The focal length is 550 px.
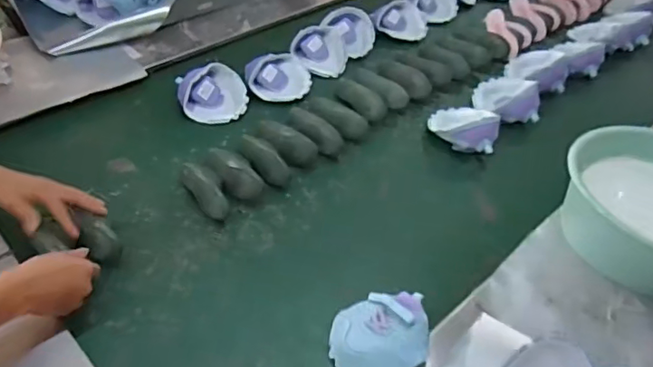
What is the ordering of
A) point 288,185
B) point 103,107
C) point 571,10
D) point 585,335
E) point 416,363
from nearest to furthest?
1. point 416,363
2. point 585,335
3. point 288,185
4. point 103,107
5. point 571,10

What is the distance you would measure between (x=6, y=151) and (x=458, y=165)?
0.834m

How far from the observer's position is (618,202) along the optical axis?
3.288 feet

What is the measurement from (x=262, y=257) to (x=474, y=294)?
0.327 metres

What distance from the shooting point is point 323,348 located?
2.555 ft

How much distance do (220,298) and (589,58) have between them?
3.546 feet

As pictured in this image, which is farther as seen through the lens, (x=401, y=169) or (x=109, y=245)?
(x=401, y=169)

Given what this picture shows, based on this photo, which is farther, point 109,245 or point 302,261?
point 302,261

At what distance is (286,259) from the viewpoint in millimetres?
877

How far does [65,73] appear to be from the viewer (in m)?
1.116

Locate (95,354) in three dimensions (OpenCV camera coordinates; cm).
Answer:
(-30.8, 22.8, 69.0)

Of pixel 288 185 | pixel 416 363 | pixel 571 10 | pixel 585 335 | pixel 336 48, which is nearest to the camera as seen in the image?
pixel 416 363

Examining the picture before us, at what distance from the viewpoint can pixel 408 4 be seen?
154.0 cm

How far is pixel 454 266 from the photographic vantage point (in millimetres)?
914

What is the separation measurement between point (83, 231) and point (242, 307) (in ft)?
0.875

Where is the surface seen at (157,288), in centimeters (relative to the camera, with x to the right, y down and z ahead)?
(-25.7, 15.8, 79.8)

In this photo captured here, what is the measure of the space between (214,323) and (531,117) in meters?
0.815

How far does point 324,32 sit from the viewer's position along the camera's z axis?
1327 mm

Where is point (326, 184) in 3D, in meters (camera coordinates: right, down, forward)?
(-0.006, 0.003, 1.023)

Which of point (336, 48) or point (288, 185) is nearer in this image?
point (288, 185)

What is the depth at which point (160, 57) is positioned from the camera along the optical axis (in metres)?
1.207

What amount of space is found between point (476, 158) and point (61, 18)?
3.282 feet

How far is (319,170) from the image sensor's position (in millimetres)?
1059
